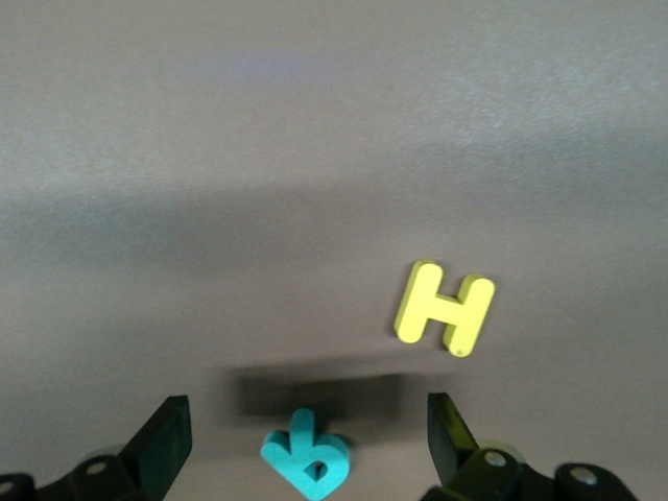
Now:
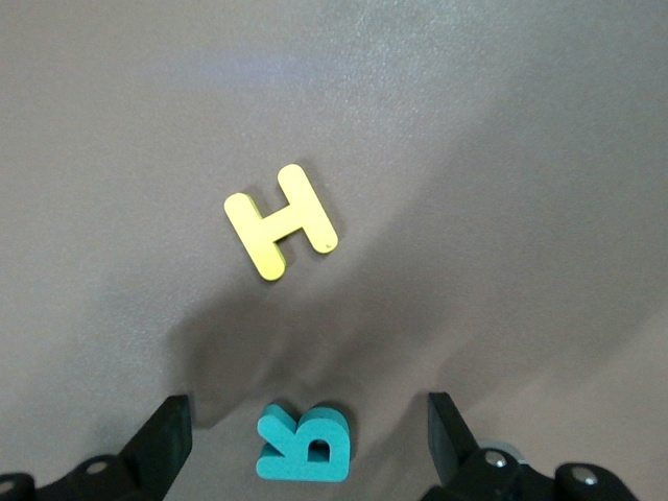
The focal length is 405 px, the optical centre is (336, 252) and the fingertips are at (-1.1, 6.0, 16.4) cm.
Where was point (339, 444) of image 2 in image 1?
[338, 464]
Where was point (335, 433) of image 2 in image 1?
[335, 457]
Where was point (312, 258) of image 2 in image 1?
[435, 347]
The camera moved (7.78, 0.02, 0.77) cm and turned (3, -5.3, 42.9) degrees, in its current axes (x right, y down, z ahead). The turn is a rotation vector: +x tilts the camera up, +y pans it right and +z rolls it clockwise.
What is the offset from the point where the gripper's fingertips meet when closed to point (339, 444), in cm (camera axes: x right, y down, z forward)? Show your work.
In image 1: (338, 464)
Lens distortion: small
With the camera's turn undone = (338, 464) rotated by (-3, 5.3, -42.9) degrees = (532, 420)
Parallax in x = 532 - 339 = 193 px
Pixels from centre = 532 - 336 = 196 px
Depth = (focal length * move right - pixels from centre * move ahead) / parallax = (405 * 7.78 - 196 * 0.77) / 193 = (3150.9 - 150.92) / 193 = 2999.98 / 193 = 15.5 cm
Right of the camera = (x - centre x) * depth / focal length = (339 - 336) * 15.5 / 405 = 0.1 cm
Down from the camera = (y - centre y) * depth / focal length = (444 - 252) * 15.5 / 405 = 7.3 cm
Offset = (right, down, depth) - fingertips = (0.1, 7.3, 15.5) - (-1.1, 6.0, 16.4) = (1.2, 1.3, -0.9) cm
Would closing now pinch that exact spot? maybe
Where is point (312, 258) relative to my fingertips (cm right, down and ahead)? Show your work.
In image 1: (435, 347)
Lens distortion: small
With the camera's turn undone = (435, 347) rotated by (-3, 5.3, -42.9) degrees = (521, 260)
Parallax in x = 521 - 312 = 209 px
Pixels from centre = 521 - 336 = 185 px
Depth = (focal length * move right - pixels from centre * move ahead) / parallax = (405 * 7.78 - 185 * 0.77) / 209 = (3150.9 - 142.45) / 209 = 3008.45 / 209 = 14.4 cm
Right of the camera = (x - centre x) * depth / focal length = (312 - 336) * 14.4 / 405 = -0.9 cm
Down from the camera = (y - centre y) * depth / focal length = (258 - 252) * 14.4 / 405 = 0.2 cm
Offset = (right, down, depth) - fingertips = (-0.9, 0.2, 14.4) - (-1.1, 6.0, 16.4) = (0.2, -5.8, -2.0) cm
Would closing now pinch that exact spot? no
